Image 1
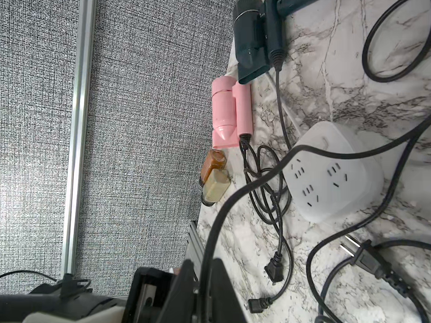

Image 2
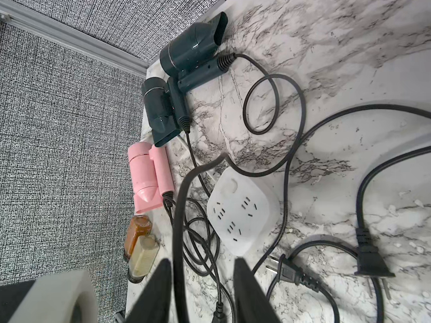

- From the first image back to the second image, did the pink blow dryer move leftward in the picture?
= yes
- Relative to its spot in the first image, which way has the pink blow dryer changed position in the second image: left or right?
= left
